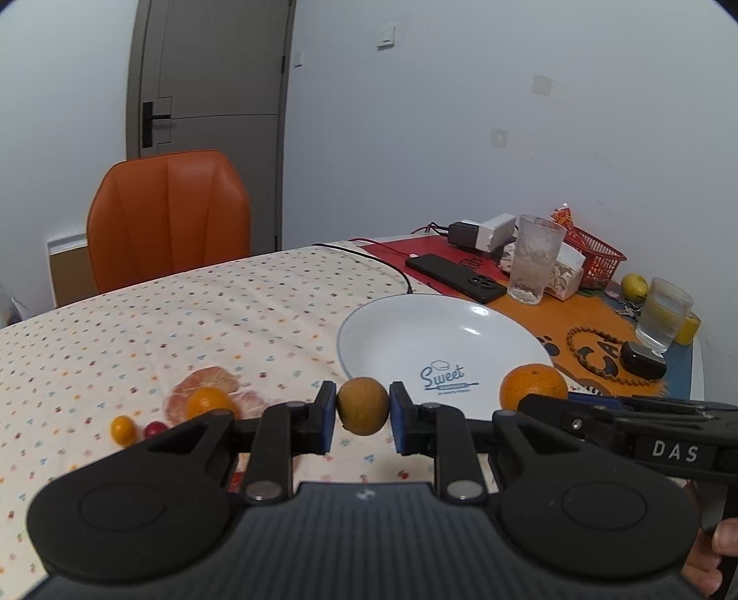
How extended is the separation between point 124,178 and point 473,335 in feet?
3.077

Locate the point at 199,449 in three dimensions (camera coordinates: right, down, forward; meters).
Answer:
(-0.040, 0.034, 0.072)

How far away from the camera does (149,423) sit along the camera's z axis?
209 mm

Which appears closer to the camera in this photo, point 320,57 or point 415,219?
point 415,219

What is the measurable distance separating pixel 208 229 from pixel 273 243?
118.5 centimetres

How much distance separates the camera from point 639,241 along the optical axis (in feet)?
1.905

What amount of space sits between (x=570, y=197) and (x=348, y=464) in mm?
791

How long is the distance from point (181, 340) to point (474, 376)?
0.307 metres

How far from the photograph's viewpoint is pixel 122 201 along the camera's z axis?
72.0 centimetres

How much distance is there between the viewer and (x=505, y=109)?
75.5cm

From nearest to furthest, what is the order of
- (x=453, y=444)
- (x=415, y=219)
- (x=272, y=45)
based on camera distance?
(x=453, y=444), (x=415, y=219), (x=272, y=45)

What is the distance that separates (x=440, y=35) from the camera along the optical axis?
0.811 meters

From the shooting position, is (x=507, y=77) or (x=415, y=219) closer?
(x=507, y=77)

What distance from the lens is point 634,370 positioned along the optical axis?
0.336 metres

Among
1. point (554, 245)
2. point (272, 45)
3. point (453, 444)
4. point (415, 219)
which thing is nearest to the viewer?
point (453, 444)

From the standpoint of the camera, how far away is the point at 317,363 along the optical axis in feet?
1.035

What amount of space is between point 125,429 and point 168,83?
1.736 metres

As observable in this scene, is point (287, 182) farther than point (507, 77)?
Yes

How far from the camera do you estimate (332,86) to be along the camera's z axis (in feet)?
4.242

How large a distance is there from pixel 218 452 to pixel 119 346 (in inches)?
12.85

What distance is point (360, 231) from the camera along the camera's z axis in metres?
1.399

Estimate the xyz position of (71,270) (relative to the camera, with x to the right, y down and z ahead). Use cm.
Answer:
(-140.6, -18.2, 119.0)

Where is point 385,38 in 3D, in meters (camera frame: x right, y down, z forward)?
(0.078, -0.998, 0.975)
